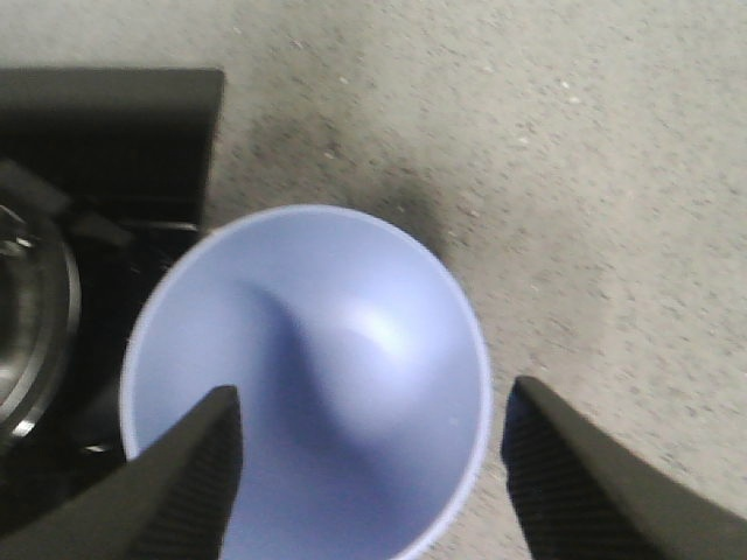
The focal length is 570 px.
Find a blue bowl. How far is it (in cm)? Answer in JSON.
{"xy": [341, 329], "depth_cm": 29.1}
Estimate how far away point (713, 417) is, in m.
0.271
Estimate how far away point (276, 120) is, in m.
0.348
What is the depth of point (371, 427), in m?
0.281
